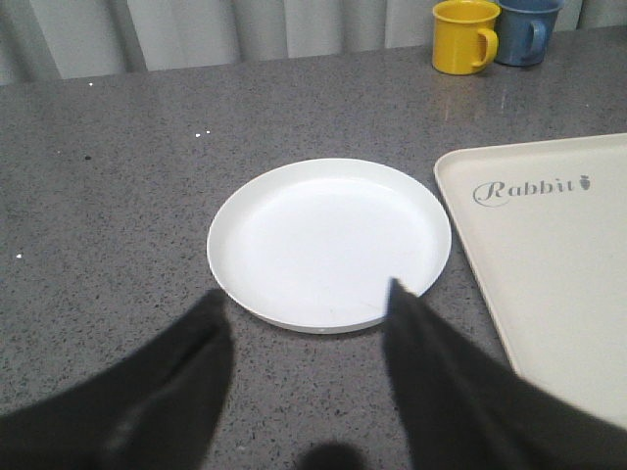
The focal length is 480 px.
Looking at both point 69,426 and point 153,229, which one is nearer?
point 69,426

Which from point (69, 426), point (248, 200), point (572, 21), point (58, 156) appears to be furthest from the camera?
point (572, 21)

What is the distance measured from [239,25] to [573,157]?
0.45 m

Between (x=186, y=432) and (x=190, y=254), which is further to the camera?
(x=190, y=254)

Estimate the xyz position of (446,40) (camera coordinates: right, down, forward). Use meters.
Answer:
(0.157, -0.205, 0.575)

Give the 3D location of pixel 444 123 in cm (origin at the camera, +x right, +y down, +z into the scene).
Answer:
(13.7, -9.4, 50.8)

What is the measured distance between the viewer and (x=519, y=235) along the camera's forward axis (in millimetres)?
367

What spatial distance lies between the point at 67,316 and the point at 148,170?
0.18 m

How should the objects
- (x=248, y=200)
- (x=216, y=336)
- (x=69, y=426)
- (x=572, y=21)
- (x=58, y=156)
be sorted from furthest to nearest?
(x=572, y=21) → (x=58, y=156) → (x=248, y=200) → (x=216, y=336) → (x=69, y=426)

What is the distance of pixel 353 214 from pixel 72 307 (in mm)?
228

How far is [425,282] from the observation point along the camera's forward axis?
0.33 meters

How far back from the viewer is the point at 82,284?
37.4 centimetres

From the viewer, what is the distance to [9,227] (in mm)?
436

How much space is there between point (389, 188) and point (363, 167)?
0.107ft

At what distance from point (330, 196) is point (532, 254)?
0.17m

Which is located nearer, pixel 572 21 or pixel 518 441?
pixel 518 441

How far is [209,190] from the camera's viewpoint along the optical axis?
45.5cm

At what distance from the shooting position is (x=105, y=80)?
666 millimetres

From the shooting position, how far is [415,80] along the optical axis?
0.59m

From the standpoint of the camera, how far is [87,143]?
54.0cm

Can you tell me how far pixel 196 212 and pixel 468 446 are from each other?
1.251 ft

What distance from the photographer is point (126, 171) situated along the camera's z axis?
1.606ft

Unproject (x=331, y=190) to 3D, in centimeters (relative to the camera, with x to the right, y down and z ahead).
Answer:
(1.6, -2.1, 43.4)
